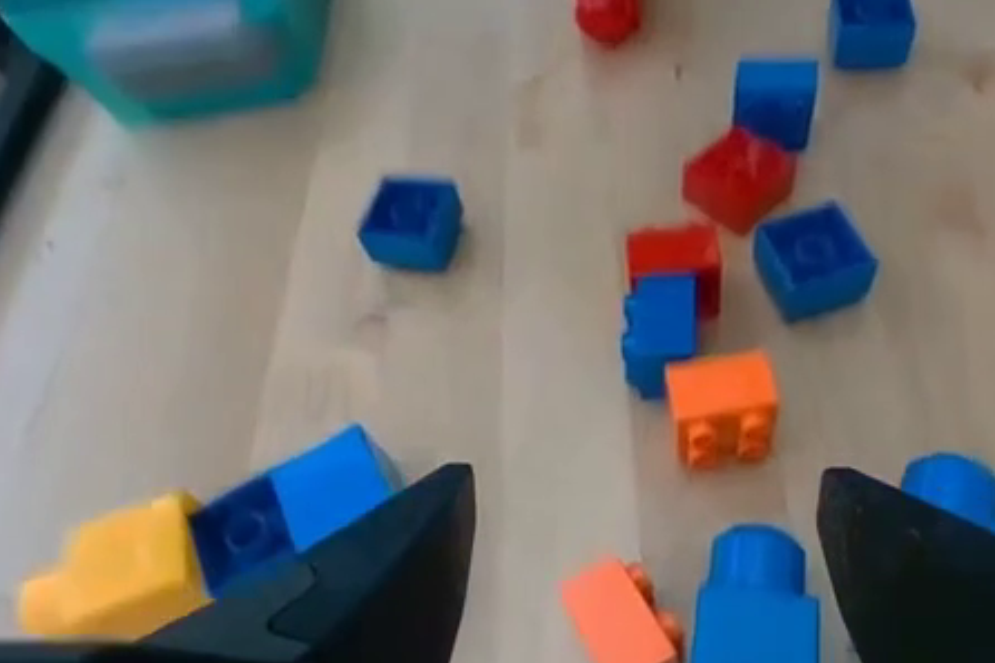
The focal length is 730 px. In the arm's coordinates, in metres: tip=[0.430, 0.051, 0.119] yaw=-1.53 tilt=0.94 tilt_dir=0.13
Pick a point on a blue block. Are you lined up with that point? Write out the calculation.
Blue block: at (752, 641)
Spot straight below the gripper: (673, 653)
Gap right in the image ≈ 0.020 m
Gap up in the image ≈ 0.002 m
Image right, in the arm's axes = (cos(yaw), sin(yaw)) = (cos(-1.53), sin(-1.53)) = (0.041, -0.999)
Image up, in the arm's axes = (-sin(yaw), cos(yaw)) = (0.999, 0.041)
Move = gap right · image right + gap up · image up = 0.020 · (0.041, -0.999) + 0.002 · (0.999, 0.041) = (0.003, -0.020) m
New position = tip + move = (0.430, 0.051) + (0.003, -0.020) = (0.433, 0.031) m
Distance to move = √(0.003² + (-0.020)²) = 0.02022 m
Lined up (within 0.02 m)? 0.02022 ≥ 0.02, so no
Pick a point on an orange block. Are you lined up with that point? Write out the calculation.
Orange block: at (726, 409)
Spot straight below the gripper: (673, 653)
Gap right in the image ≈ 0.020 m
Gap up in the image ≈ 0.068 m
Image right, in the arm's axes = (cos(yaw), sin(yaw)) = (cos(-1.53), sin(-1.53)) = (0.041, -0.999)
Image up, in the arm's axes = (-sin(yaw), cos(yaw)) = (0.999, 0.041)
Move = gap right · image right + gap up · image up = 0.020 · (0.041, -0.999) + 0.068 · (0.999, 0.041) = (0.069, -0.017) m
New position = tip + move = (0.430, 0.051) + (0.069, -0.017) = (0.499, 0.034) m
Distance to move = √(0.069² + (-0.017)²) = 0.071 m
Lined up (within 0.02 m)? 0.071 ≥ 0.02, so no
